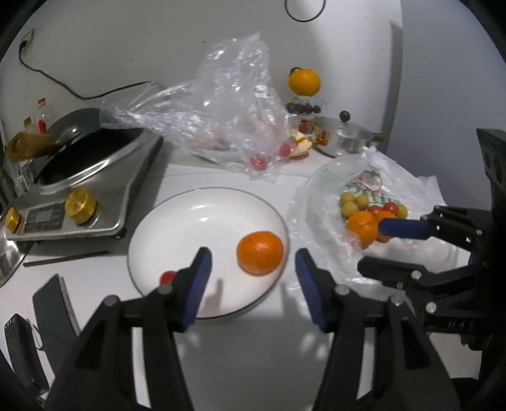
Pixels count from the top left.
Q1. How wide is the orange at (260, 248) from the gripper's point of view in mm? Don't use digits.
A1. Forty-seven millimetres.

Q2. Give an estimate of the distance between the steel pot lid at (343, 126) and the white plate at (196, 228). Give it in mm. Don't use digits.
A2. Four hundred millimetres.

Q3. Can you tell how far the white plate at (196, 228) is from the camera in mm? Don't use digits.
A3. Two hundred forty-three millimetres.

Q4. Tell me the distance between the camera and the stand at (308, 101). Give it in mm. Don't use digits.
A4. Five hundred twelve millimetres.

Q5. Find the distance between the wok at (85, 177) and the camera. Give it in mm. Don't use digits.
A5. Two hundred five millimetres.

